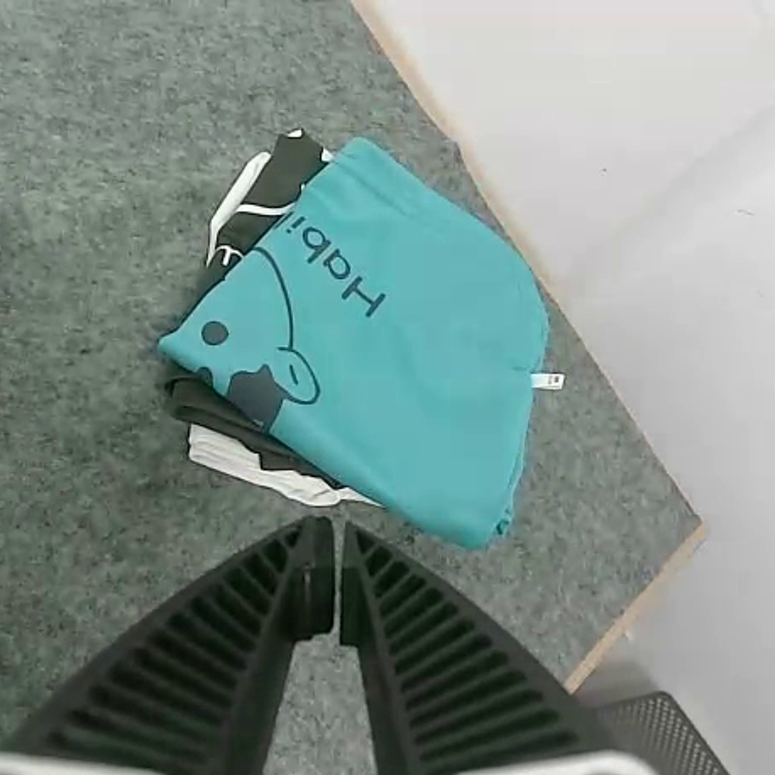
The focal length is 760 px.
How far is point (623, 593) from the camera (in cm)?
41.8
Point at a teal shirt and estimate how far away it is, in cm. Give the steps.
Location: (395, 330)
Edges: (261, 242), (523, 437)
Apparent span = √((523 - 261)² + (437 - 242)²) = 327 px
Real span ≈ 13.9 cm
Distance = focal length × real span / apparent span = 760 × 13.9 / 327 = 32.3 cm
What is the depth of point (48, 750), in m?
0.075
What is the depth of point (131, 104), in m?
0.376
